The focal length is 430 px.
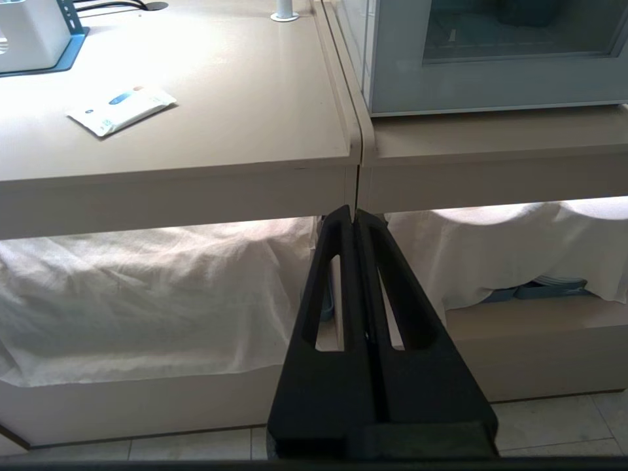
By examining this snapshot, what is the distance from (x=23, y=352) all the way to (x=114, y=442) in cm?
43.0

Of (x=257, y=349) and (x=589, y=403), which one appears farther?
(x=589, y=403)

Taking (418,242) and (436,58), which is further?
(418,242)

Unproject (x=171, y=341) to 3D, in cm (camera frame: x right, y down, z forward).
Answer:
(-29.6, 22.1, 88.4)

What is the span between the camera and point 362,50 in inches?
22.35

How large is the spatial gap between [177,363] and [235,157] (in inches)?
21.07

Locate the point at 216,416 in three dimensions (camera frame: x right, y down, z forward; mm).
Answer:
(-251, 467, 1092)

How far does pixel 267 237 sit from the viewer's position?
2.684ft

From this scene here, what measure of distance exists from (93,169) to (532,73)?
0.564 m

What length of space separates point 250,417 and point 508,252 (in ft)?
2.487

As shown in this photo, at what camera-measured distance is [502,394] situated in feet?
3.805

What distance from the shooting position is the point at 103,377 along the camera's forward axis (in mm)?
872

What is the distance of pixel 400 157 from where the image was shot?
0.531m

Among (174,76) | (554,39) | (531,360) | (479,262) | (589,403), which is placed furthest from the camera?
(589,403)

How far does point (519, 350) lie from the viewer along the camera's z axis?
0.974 m

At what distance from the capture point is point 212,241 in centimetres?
83.9

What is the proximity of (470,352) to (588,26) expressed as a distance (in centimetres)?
68.3

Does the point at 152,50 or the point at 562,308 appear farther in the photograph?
the point at 562,308

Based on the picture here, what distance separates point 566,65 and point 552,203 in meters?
0.348

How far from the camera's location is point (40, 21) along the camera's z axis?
2.246ft

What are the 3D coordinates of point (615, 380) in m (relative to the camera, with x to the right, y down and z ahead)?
(0.824, 0.397, 1.153)

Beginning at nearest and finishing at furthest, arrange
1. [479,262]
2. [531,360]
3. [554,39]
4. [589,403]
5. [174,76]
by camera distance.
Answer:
[554,39]
[174,76]
[479,262]
[531,360]
[589,403]

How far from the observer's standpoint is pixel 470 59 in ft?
1.728
